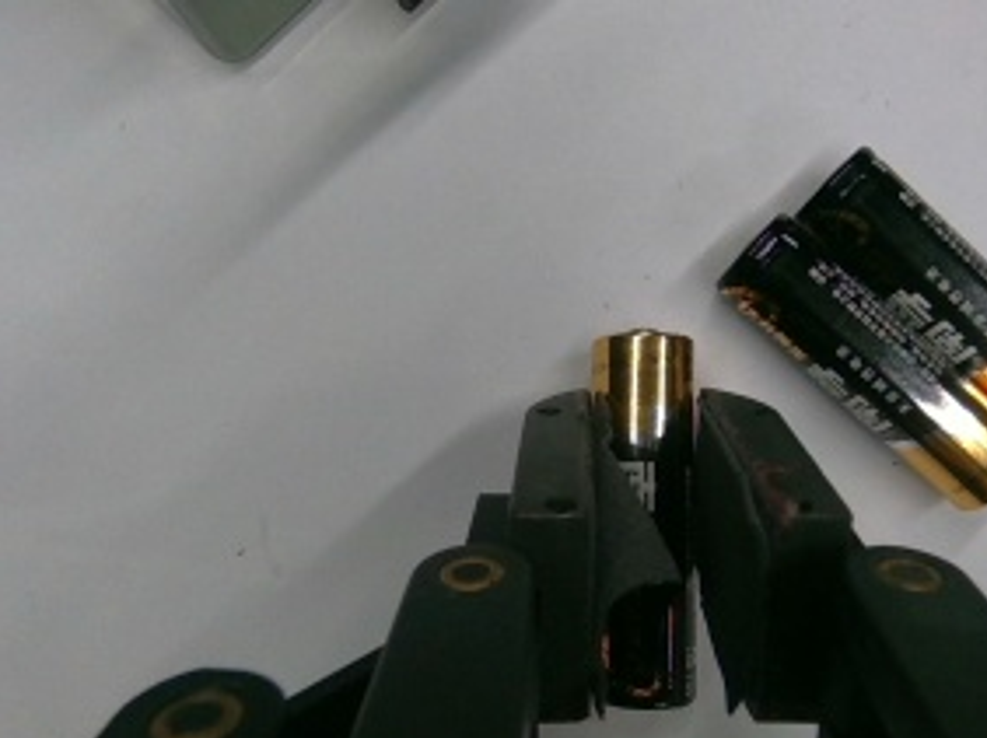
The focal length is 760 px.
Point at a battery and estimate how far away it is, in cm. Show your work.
Pixel: (883, 372)
Endpoints: (843, 407), (912, 332)
Size in the image = sqrt((912 - 843)**2 + (407 - 332)**2) = 102 px
Actual size ~ 1.3 cm
Depth = focal length * actual size / size in the image = 760 * 1.3 / 102 = 9.7 cm
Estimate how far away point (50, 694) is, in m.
0.103
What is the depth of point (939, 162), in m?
0.119
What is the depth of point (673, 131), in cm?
11.7
